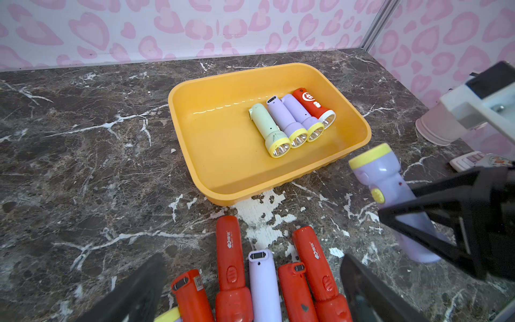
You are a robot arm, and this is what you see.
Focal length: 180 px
[request] How far forward of the tool tip is the red flashlight near (331, 306), along the tool axis (centimeters)?
[reply] 6.0
[request] Does the hand have to go higher or lower in its camera image to point at the red flashlight near (331, 306)?
[reply] down
[request] How far away along the pointing direction is the lilac flashlight near (290, 126) from the gripper fingertips (centimeters)?
[reply] 29.4
[request] left or right for the lilac flashlight near (290, 126)
[reply] right
[request] Is the red flashlight near (331, 306) leftward or rightward of the gripper?
[reply] right
